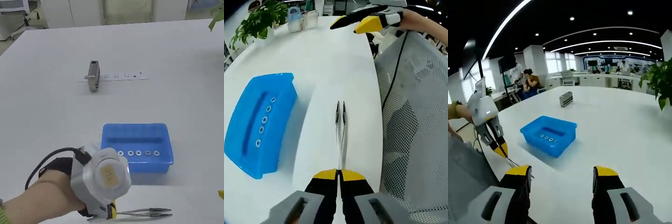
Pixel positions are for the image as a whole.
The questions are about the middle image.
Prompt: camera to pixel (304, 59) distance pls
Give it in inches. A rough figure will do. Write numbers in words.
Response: Ten inches

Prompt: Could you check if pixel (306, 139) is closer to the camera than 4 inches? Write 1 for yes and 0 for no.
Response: 0

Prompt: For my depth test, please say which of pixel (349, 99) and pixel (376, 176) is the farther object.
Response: Pixel (349, 99)

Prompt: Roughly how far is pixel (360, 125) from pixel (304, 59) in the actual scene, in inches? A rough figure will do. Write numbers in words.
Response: Nine inches

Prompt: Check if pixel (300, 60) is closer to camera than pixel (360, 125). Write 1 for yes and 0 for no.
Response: 0

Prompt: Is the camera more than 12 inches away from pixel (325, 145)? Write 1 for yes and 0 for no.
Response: 0

